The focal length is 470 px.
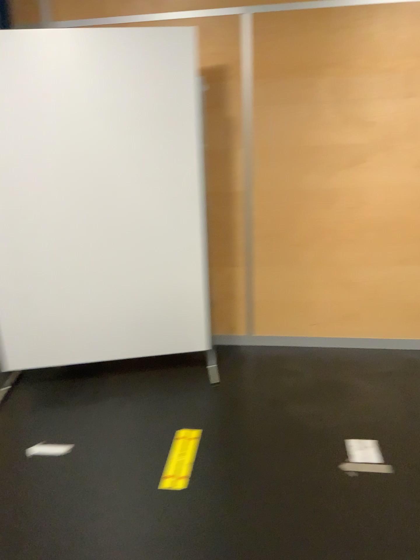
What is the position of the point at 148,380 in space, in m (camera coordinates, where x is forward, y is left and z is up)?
(2.83, 0.37, -0.65)

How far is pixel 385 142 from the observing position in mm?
2707

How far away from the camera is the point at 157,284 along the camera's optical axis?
2740 millimetres

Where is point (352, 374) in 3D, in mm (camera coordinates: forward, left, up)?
(2789, -855, -599)

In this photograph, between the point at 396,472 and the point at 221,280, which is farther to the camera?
the point at 221,280

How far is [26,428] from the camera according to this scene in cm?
241

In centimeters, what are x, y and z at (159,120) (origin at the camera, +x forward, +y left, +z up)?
(245, 26, 81)

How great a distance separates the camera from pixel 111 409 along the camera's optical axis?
2555mm

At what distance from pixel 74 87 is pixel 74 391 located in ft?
5.51

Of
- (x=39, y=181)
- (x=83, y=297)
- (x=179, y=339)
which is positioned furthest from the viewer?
(x=179, y=339)

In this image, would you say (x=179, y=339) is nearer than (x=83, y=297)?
No

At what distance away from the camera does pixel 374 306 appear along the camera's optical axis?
304 centimetres

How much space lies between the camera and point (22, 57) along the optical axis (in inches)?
89.5

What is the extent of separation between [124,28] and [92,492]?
2.17 metres

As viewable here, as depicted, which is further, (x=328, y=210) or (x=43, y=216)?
(x=328, y=210)

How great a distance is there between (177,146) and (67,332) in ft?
4.07

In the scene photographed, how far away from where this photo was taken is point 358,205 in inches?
112

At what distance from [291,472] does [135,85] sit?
6.56 feet

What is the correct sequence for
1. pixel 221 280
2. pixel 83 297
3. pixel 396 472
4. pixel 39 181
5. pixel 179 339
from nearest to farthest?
pixel 396 472, pixel 39 181, pixel 83 297, pixel 179 339, pixel 221 280

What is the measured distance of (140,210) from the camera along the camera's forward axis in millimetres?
2586

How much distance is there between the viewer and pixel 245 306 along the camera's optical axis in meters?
3.18

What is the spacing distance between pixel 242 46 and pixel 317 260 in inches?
53.5

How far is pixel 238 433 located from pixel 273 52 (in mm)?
2093
